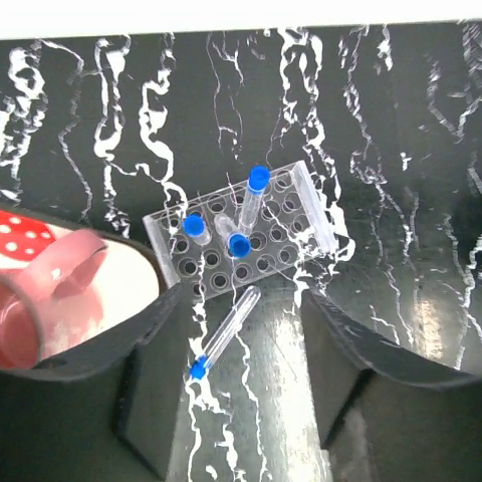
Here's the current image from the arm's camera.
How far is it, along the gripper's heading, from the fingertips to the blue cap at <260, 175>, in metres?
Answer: Around 0.116 metres forward.
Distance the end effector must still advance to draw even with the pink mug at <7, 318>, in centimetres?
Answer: Looks like 2.6 centimetres.
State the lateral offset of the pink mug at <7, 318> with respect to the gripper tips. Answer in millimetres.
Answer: Something like 135 millimetres to the left.
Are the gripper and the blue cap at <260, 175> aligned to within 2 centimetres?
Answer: no
